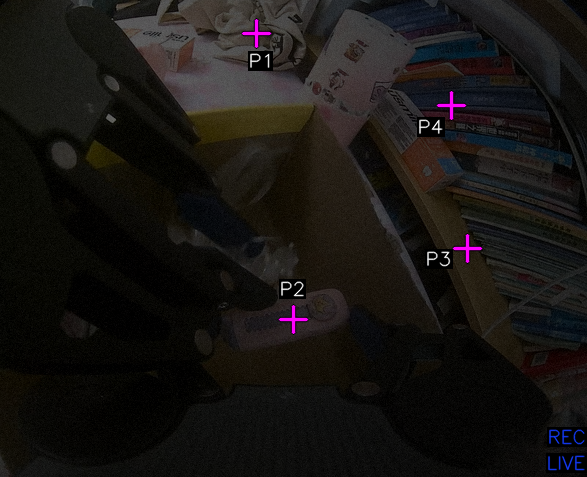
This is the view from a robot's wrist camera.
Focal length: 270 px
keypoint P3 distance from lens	28.1 cm
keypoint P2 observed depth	13.7 cm
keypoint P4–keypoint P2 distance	32.9 cm
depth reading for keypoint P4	26.9 cm
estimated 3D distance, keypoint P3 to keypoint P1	43.0 cm
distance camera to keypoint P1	33.1 cm
